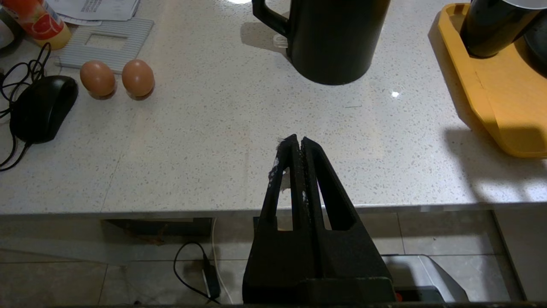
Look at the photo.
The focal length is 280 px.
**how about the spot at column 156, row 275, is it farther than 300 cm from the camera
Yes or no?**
No.

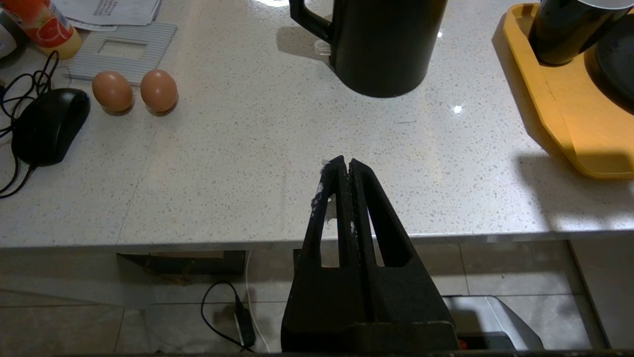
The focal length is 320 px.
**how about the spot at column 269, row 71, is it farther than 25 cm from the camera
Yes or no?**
Yes.

